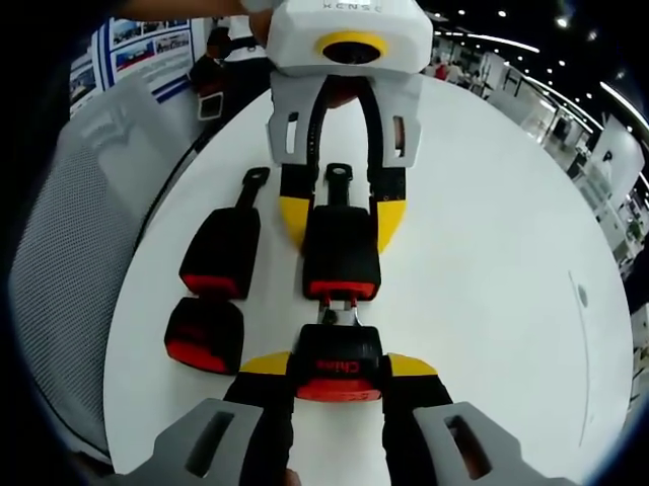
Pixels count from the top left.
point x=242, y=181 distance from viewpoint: 21.9cm
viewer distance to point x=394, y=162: 13.6cm
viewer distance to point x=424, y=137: 32.1cm
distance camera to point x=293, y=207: 15.1cm
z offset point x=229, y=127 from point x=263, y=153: 5.7cm
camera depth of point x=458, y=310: 15.5cm
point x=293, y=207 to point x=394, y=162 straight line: 7.9cm
